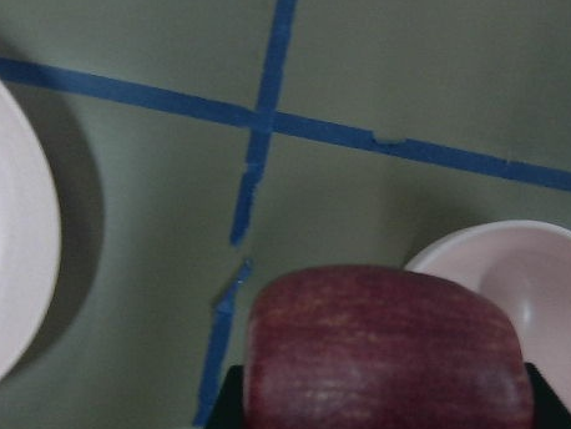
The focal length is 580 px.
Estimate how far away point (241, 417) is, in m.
0.128
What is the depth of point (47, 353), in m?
0.283
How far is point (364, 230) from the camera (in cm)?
29.4
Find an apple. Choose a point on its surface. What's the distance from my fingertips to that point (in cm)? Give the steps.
Where the fingertips would meet: pixel (380, 396), depth ~ 15.9 cm
Apple: pixel (390, 394), depth ~ 11.4 cm
Ahead = object depth - fingertip depth = 11.4 - 15.9 = -4.5 cm
Right of the fingertips ~ -0.1 cm
Down from the fingertips ~ -1.1 cm
Distance = sqrt(ahead**2 + right**2 + down**2) = sqrt((-4.5)**2 + (-0.1)**2 + (-1.1)**2) = 4.6 cm
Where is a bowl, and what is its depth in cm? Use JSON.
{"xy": [554, 282], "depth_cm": 30.1}
